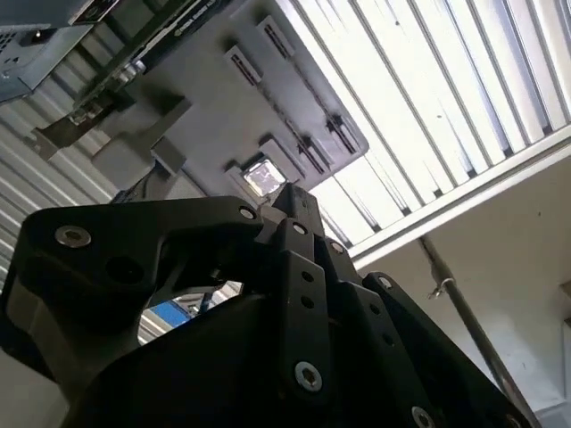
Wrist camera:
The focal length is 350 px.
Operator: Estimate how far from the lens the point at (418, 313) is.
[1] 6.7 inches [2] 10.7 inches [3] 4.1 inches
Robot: 3
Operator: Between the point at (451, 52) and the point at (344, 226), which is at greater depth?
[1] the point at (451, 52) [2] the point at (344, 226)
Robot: 2
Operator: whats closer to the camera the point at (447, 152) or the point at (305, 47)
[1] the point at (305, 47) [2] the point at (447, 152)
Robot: 1
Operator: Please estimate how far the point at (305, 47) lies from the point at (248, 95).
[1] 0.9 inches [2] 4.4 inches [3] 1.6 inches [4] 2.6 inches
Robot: 4
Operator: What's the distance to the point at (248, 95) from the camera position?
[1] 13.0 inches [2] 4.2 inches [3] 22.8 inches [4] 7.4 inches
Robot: 1
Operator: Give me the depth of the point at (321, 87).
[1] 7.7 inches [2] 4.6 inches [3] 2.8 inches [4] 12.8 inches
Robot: 4
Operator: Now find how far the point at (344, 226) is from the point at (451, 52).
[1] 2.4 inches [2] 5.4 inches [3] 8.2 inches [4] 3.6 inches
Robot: 3
